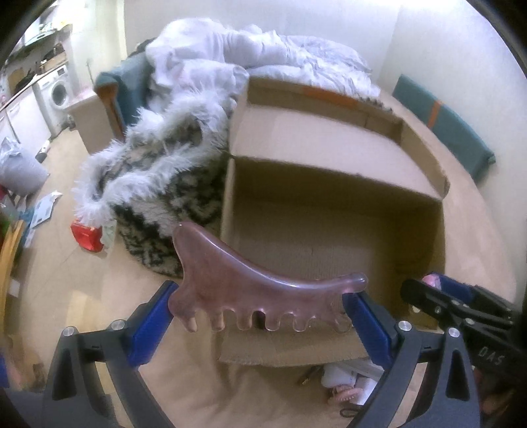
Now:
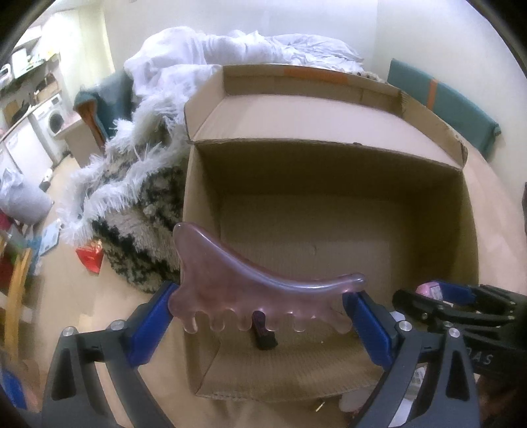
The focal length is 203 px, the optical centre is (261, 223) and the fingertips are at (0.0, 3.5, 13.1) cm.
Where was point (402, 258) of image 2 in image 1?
[383, 265]
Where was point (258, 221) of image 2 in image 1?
[267, 222]
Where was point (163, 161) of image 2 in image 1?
[194, 161]
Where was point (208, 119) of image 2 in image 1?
[239, 132]
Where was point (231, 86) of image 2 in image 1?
[254, 95]
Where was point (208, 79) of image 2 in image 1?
[237, 88]
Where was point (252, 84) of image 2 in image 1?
[272, 97]
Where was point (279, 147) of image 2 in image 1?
[299, 170]
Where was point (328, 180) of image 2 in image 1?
[330, 195]
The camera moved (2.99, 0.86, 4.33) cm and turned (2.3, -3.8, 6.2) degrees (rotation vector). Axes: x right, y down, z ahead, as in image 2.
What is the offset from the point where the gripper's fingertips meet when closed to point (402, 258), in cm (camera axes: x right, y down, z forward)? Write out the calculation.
In image 1: (383, 265)
Lens distortion: too large to triangulate
Depth ≈ 21.9 cm
Right of the camera ≈ 18.7 cm
Down from the camera ≈ 4.6 cm
Offset = (right, down, depth) − fingertips = (18.7, 4.6, 21.9) − (0.0, 3.5, 13.1) = (18.7, 1.1, 8.8) cm
Between the fingers? no
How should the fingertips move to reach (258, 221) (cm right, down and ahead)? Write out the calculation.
In image 1: (267, 222)
Lens distortion: small
Corrected for the turn = (267, 222) rotated by (-2.3, 3.8, -6.2) degrees = (281, 229)
Parallax in x = 281 − 258 = 23 px
Pixels from centre = 281 − 261 = 20 px
Depth = (focal length × move right − pixels from centre × move ahead) ÷ parallax = (203 × 2.99 − 20 × 4.33) ÷ 23 = (606.97 − 86.6) ÷ 23 = 520.37 ÷ 23 = 22.6 cm
Right of the camera = (x − centre x) × depth ÷ focal length = (258 − 261) × 22.6 ÷ 203 = -0.3 cm
Down from the camera = (y − centre y) × depth ÷ focal length = (221 − 223) × 22.6 ÷ 203 = -0.2 cm
Offset = (right, down, depth) − fingertips = (-0.3, -0.2, 22.6) − (0.0, 3.5, 13.1) = (-0.3, -3.7, 9.5) cm
Between the fingers? no
